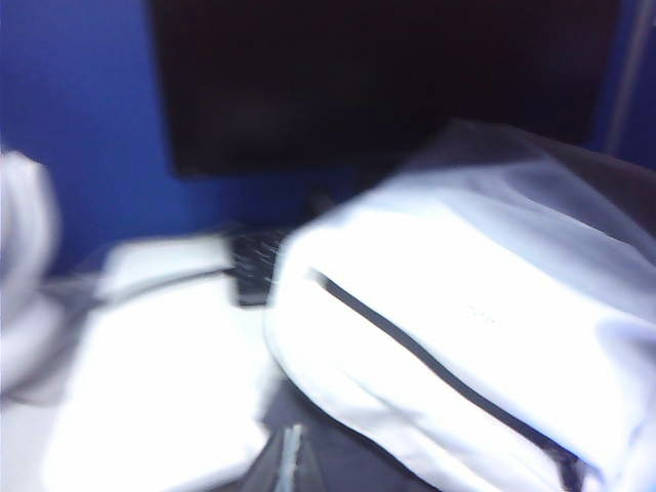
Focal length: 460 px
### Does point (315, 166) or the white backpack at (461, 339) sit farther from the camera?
Point (315, 166).

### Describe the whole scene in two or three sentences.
A large white fabric item with a black zipper-like strip, probably a bag, fills the right side of this blurry, overexposed view. To its left are a bright white flat area, a small dark object and a blurred white shape at the edge. A dark screen stands behind them against a blue background.

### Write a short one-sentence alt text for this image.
Blurry view of a white bag-like item with a black strip in front of a dark screen and a blue background.

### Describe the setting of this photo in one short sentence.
It looks like a desk or workstation in front of a blue wall or partition.

